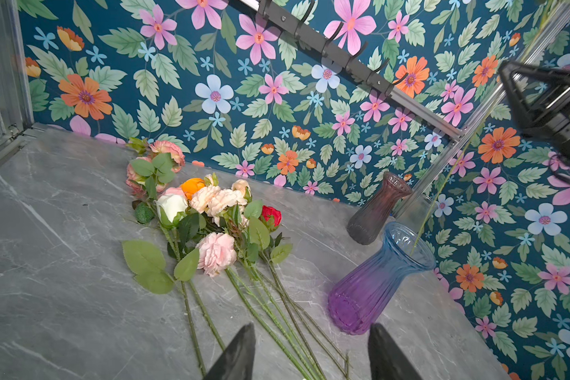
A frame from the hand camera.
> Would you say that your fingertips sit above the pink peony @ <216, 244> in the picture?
No.
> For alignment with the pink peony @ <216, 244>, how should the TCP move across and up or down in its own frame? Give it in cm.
16.7 cm left, then 14.9 cm down.
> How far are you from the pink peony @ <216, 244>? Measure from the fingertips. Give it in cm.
Around 35.4 cm.
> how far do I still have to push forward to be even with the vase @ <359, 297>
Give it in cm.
Around 25.2 cm.
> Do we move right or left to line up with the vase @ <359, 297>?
Right.
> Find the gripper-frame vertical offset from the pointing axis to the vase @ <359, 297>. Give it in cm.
24.8 cm down.
